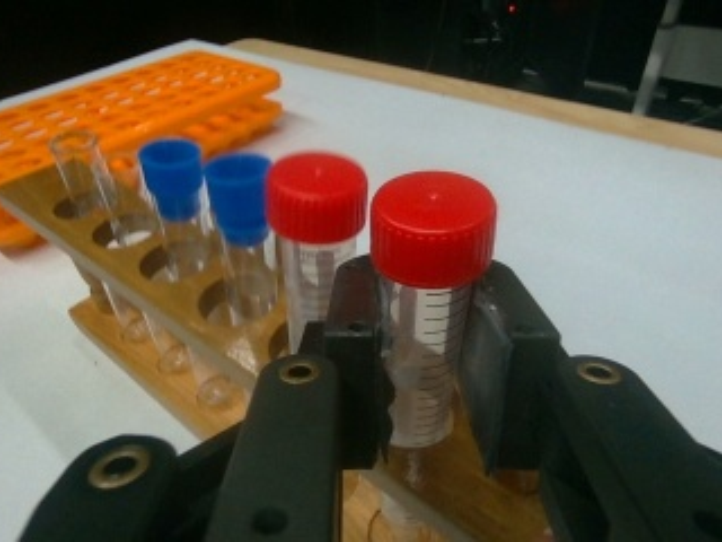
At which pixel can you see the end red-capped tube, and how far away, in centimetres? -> 432,229, 7.2 cm
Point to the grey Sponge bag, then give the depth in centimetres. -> The camera can't see the grey Sponge bag from here.
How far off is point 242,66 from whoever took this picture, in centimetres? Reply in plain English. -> Depth: 42.1 cm.
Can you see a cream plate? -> no
